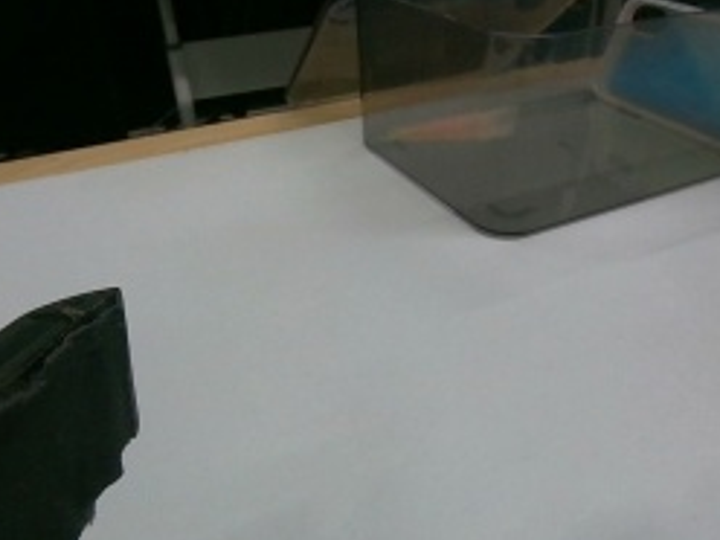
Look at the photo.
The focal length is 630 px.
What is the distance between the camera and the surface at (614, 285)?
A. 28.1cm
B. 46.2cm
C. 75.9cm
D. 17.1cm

A. 28.1cm

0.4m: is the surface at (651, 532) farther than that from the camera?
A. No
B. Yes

A. No

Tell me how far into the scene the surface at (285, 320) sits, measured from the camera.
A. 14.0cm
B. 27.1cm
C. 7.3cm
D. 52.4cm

B. 27.1cm

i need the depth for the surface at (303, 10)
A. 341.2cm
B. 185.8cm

B. 185.8cm

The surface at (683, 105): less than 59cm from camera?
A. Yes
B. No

A. Yes

